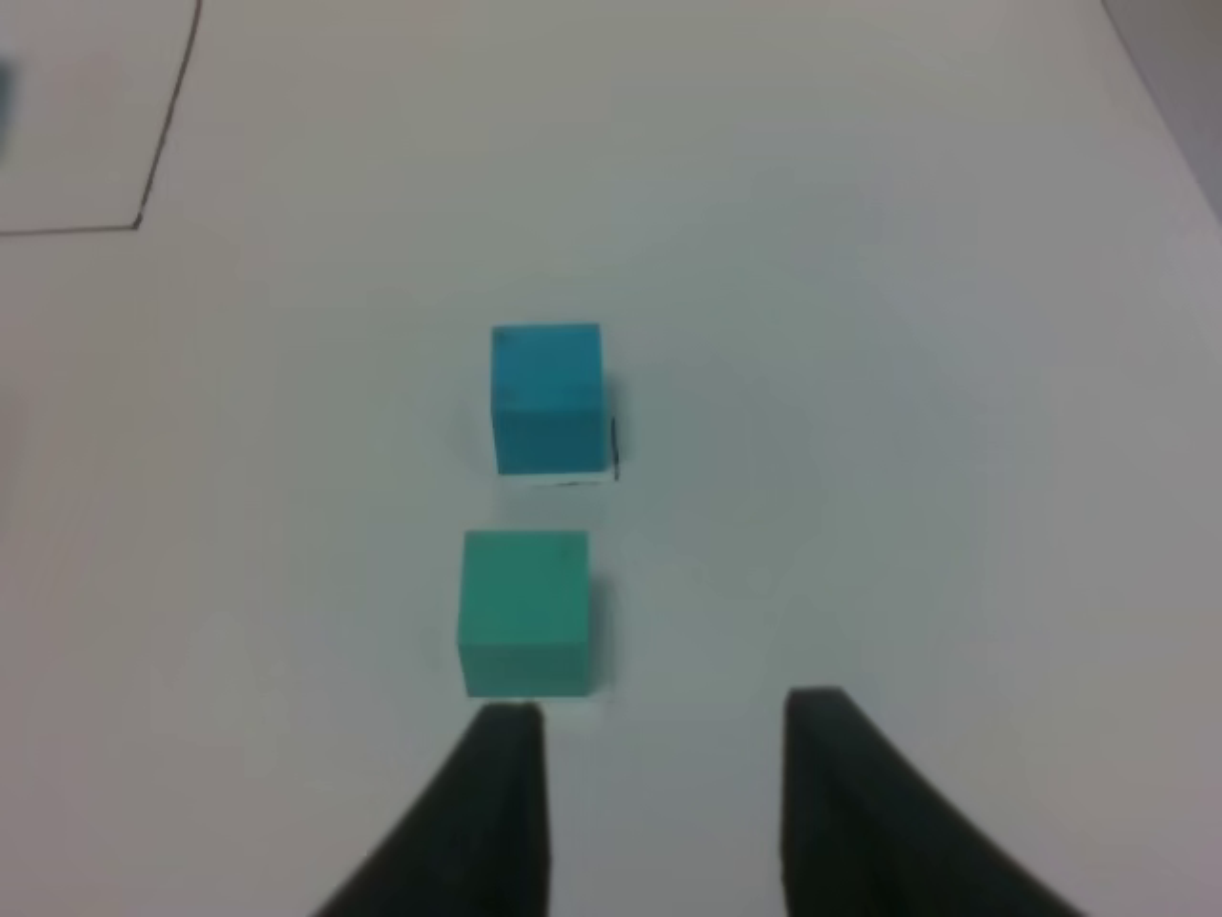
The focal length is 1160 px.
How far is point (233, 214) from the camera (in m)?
0.526
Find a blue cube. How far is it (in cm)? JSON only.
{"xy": [548, 400], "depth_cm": 40.9}
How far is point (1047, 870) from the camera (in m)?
0.354
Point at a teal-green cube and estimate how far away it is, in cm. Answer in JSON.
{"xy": [524, 616], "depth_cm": 36.0}
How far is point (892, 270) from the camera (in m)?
0.515
